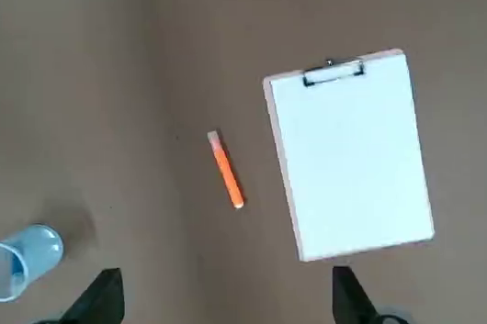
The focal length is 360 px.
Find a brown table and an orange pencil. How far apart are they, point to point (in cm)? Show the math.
Brown table: at (175, 143), depth: about 58.7 cm
Orange pencil: at (226, 169), depth: about 58.0 cm
Difference in the image plane: about 9.5 cm
Depth difference = 58.7 - 58.0 = 0.7 cm
Straight-line distance = sqrt(difference in the image plane^2 + depth difference^2) = sqrt(9.5^2 + 0.7^2) = 9.5 cm
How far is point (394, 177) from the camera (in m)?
0.572
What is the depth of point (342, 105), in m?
0.565
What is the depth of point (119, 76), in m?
0.583
